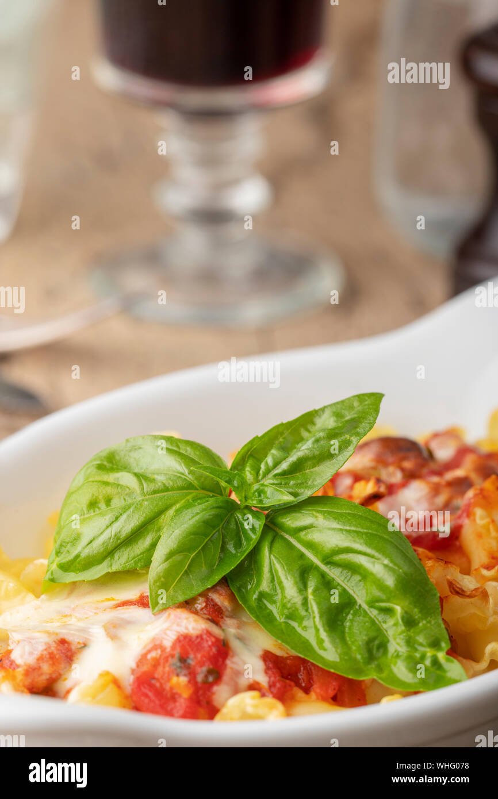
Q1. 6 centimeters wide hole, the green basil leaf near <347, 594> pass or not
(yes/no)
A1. Yes.

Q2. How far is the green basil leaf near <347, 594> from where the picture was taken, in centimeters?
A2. Estimated at 34.2 centimeters.

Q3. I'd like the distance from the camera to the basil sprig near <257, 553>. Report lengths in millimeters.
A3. 353 millimeters or so.

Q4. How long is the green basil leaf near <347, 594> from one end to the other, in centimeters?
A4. Maybe 5.2 centimeters.

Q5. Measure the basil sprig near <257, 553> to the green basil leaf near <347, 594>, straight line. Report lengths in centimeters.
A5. About 2.3 centimeters.

